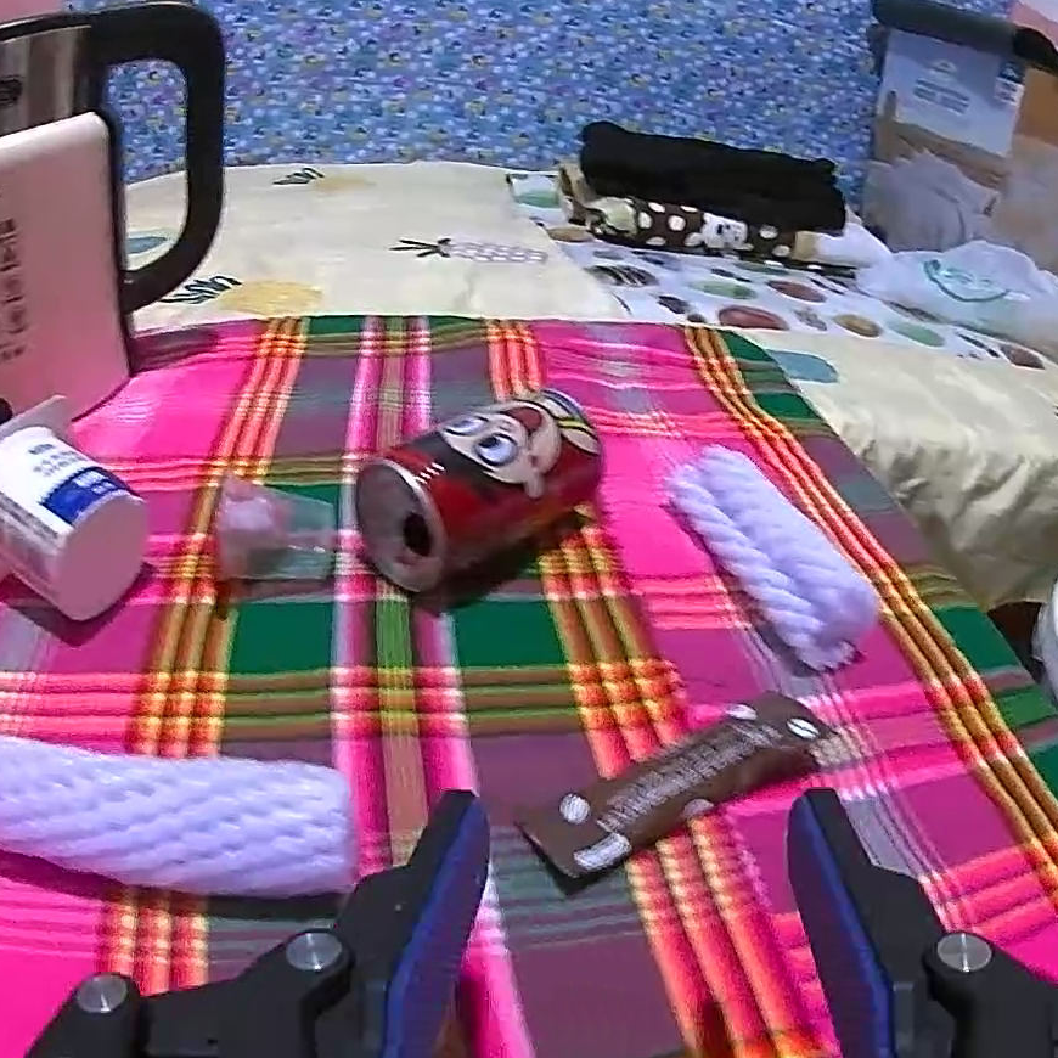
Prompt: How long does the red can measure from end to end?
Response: 94 mm.

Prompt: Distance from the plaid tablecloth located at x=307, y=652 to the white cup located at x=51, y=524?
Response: 97 mm.

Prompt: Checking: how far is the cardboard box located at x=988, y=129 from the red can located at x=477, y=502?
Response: 1264 mm.

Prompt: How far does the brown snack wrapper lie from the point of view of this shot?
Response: 201 mm.

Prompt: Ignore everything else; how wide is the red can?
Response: 47 mm.

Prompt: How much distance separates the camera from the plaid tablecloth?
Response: 222 mm.

